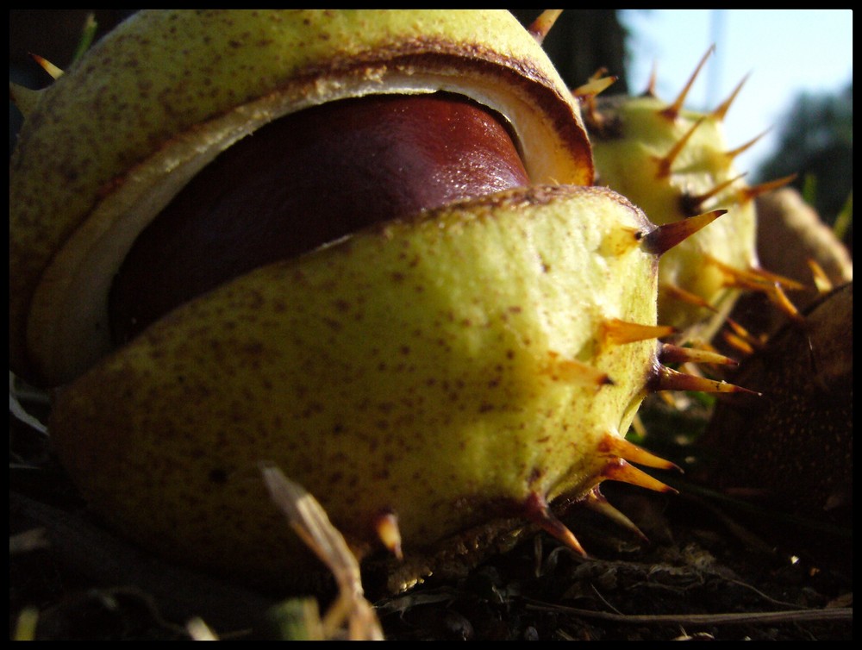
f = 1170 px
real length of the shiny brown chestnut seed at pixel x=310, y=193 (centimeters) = 3.1
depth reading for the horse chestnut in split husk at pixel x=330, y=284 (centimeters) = 7.9
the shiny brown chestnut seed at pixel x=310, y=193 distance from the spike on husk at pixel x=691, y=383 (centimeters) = 3.4
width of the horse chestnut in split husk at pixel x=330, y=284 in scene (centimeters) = 5.4
